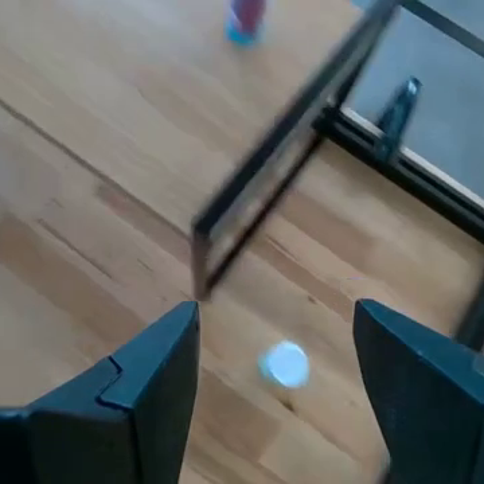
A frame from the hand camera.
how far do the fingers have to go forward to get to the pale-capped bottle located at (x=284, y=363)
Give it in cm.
15.7 cm
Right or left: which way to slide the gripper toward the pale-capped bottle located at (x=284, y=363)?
Right
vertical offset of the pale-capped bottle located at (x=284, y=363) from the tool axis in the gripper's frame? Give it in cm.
12.8 cm down
